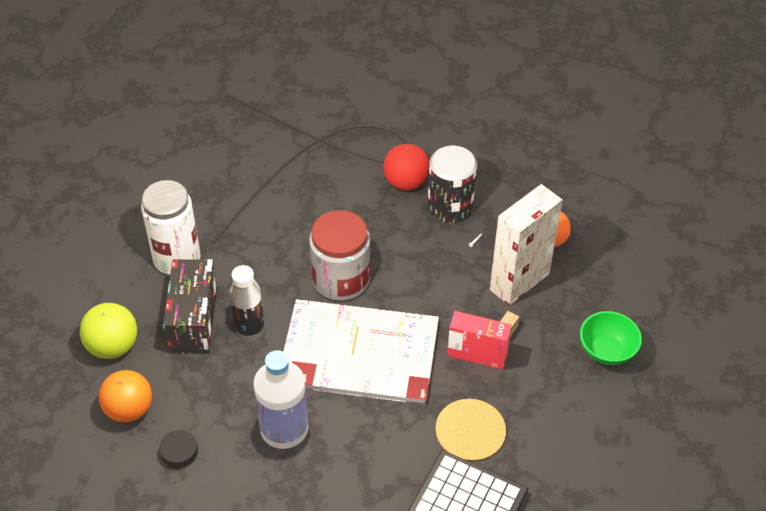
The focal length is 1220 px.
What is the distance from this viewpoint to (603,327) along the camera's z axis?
1820 mm

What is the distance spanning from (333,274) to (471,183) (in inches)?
10.69

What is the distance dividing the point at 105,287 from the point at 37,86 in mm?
480

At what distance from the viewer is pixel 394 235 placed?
1946 mm

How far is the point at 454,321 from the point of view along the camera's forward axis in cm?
174.9

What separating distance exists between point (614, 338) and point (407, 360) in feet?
1.026

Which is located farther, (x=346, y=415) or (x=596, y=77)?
(x=596, y=77)

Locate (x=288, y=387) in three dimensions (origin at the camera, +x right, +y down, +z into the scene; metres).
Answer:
(-0.124, 0.174, 1.607)

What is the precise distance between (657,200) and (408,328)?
0.489m

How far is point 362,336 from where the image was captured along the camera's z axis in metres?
1.807

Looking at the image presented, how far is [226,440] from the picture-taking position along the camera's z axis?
5.611 ft

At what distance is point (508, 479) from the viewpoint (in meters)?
1.659

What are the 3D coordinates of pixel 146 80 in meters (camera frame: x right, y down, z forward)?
(-0.420, -0.311, 2.168)

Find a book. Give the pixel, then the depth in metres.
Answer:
(362, 350), 1.791 metres

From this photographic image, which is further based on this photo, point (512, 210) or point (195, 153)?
point (195, 153)

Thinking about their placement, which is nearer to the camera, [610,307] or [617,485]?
[617,485]

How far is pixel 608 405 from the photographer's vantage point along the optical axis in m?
1.750

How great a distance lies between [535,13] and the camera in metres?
2.286
